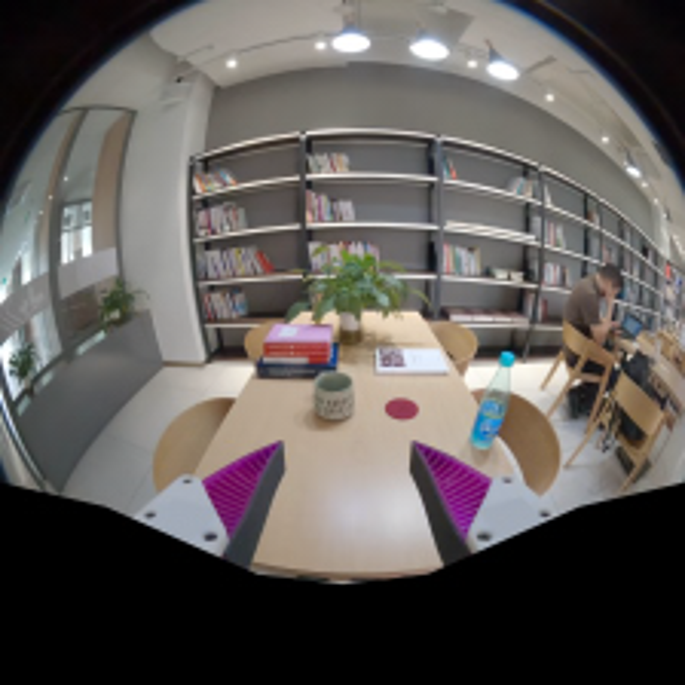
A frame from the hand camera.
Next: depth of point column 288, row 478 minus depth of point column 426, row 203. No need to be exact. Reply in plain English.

Estimated -5 ft.

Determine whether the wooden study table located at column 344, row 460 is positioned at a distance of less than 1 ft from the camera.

No.

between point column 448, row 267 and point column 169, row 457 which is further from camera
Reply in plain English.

Point column 448, row 267 is more distant.

